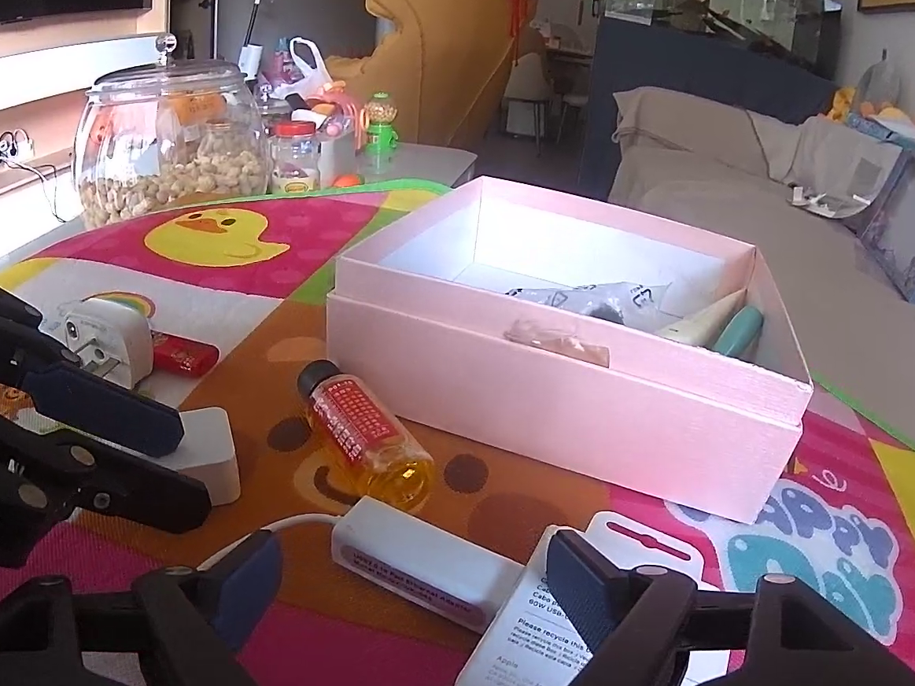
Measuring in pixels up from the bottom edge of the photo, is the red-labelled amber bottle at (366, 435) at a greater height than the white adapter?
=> Yes.
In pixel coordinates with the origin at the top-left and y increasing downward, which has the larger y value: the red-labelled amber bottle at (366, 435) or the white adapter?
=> The white adapter.
